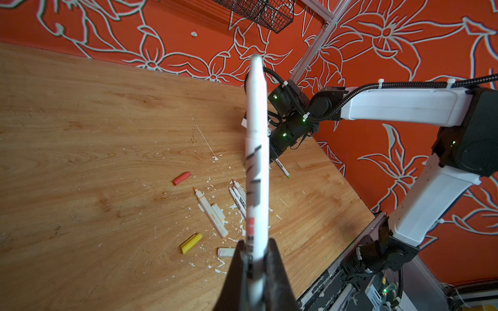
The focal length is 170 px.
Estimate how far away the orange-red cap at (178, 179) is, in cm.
36.5
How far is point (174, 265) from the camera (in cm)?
29.4
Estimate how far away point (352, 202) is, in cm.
66.4
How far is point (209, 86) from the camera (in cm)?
68.7
